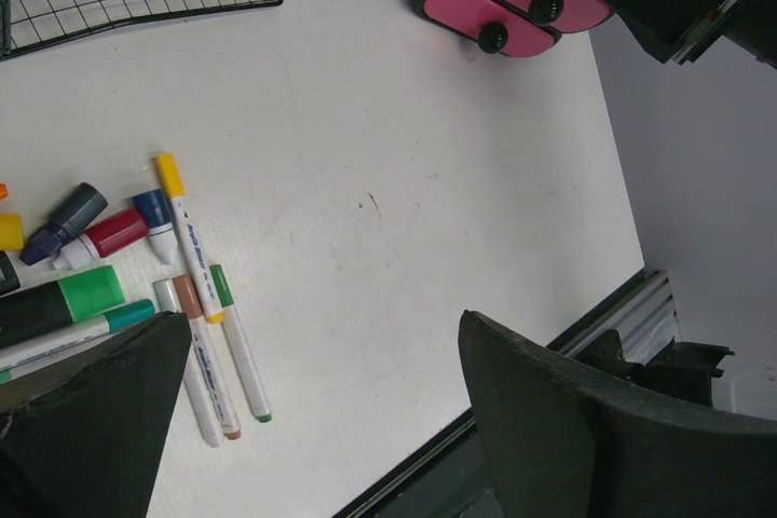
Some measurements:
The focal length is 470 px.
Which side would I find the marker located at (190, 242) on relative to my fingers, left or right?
Left.
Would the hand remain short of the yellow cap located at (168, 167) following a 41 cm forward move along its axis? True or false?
False.
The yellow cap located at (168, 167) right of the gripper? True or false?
False.
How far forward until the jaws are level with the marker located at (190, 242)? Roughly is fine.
14 cm.
